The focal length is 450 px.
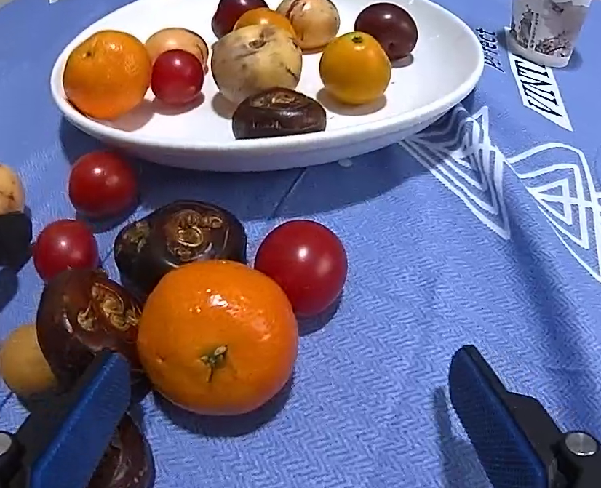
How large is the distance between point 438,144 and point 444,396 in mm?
138

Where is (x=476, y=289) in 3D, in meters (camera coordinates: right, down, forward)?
(0.067, 0.018, 0.161)

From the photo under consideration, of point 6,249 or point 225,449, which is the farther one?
point 6,249

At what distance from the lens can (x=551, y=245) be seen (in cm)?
15.8

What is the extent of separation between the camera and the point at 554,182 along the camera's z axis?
0.641 ft

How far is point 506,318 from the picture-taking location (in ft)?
0.497

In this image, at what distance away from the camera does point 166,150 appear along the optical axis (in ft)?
0.545

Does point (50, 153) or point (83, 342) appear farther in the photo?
point (50, 153)

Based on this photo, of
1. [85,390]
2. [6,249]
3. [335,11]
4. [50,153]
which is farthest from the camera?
[335,11]

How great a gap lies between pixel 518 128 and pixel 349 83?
9.9cm

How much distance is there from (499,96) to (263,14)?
0.149 metres

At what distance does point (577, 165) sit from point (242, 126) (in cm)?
17.4

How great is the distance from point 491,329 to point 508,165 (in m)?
0.081

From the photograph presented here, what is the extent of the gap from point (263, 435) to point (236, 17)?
0.787ft

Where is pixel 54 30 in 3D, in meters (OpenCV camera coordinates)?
(-0.249, -0.215, 0.367)

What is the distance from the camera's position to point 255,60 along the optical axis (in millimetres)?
202

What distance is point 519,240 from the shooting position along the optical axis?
0.169 meters

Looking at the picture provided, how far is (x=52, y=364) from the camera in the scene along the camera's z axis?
0.379ft

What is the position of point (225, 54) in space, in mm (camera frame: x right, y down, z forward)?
(-37, -93, 206)

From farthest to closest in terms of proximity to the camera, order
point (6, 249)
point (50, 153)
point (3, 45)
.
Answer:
point (3, 45)
point (50, 153)
point (6, 249)

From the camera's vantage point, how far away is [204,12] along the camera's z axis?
0.314 meters

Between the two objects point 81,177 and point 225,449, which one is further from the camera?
point 81,177

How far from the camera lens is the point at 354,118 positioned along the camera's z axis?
222mm
